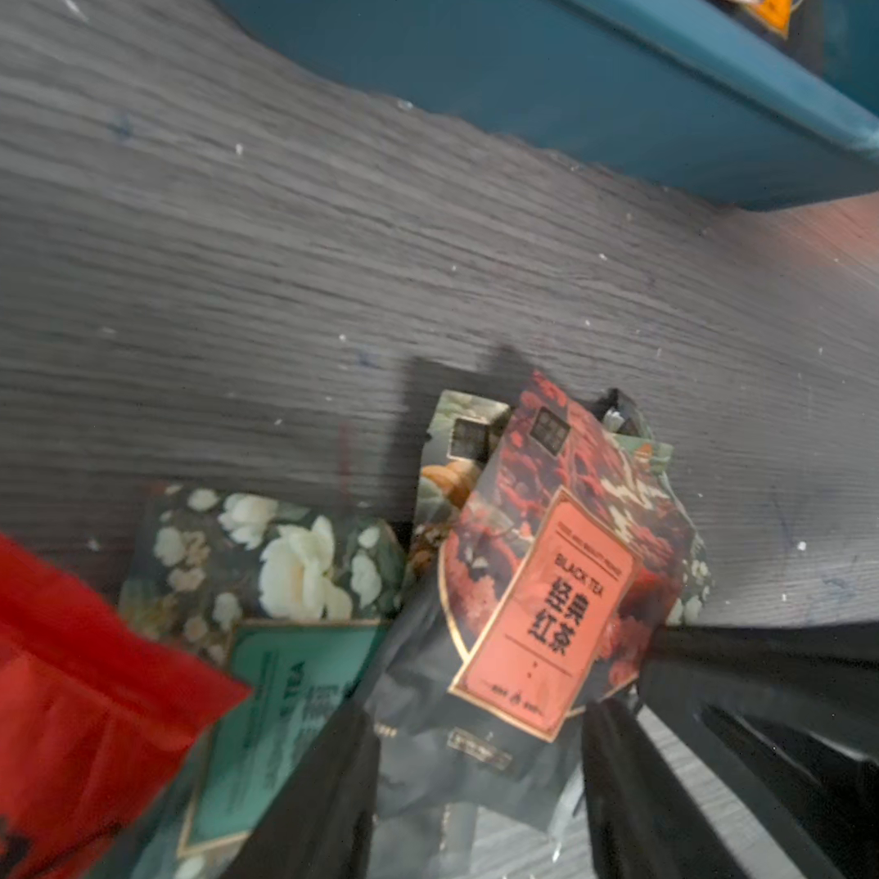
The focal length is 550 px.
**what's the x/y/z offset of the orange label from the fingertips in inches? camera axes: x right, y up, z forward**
[0.7, 0.5, 1.2]

